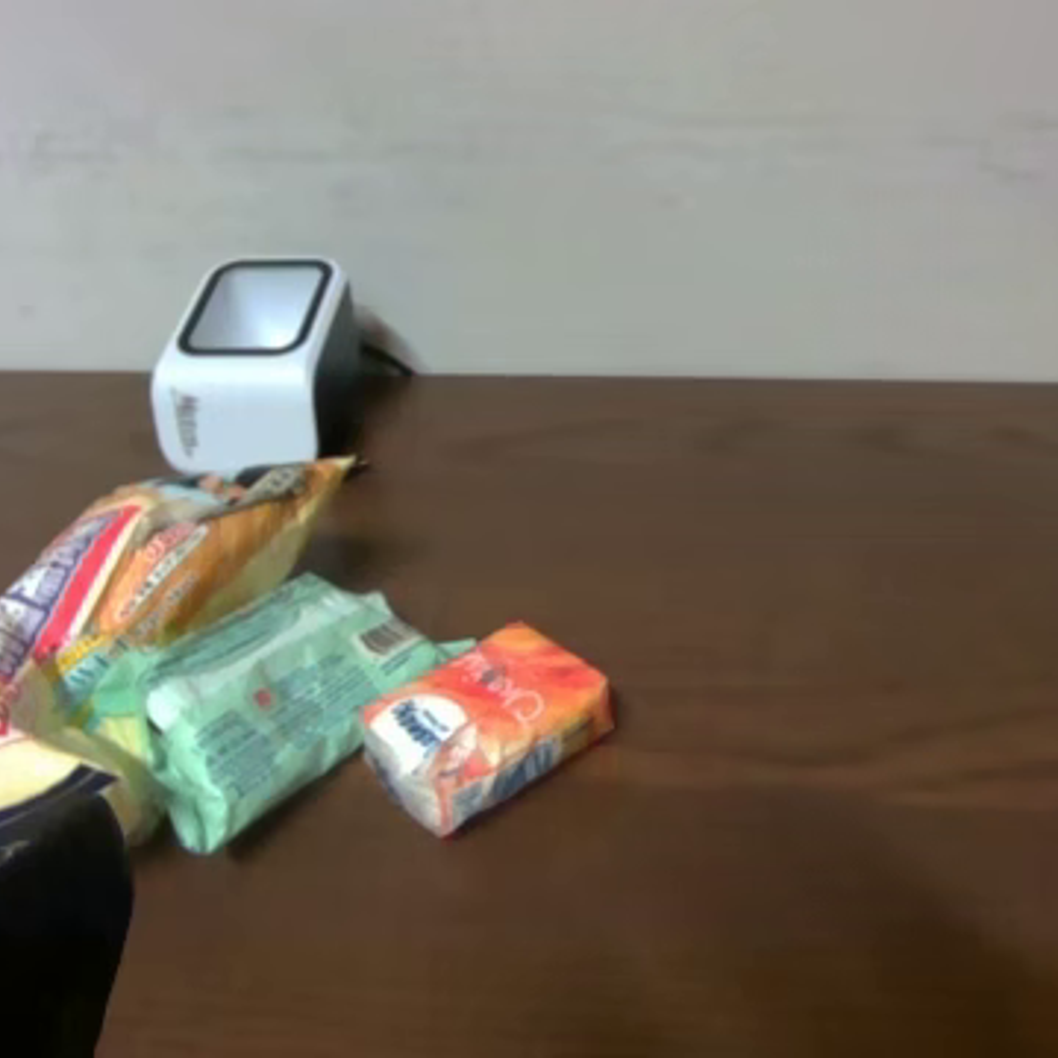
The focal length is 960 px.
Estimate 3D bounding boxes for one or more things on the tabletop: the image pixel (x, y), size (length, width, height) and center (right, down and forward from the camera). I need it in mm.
colorful snack bag: [468, 736]; [72, 48, 31]; [-12, 70, 316] mm

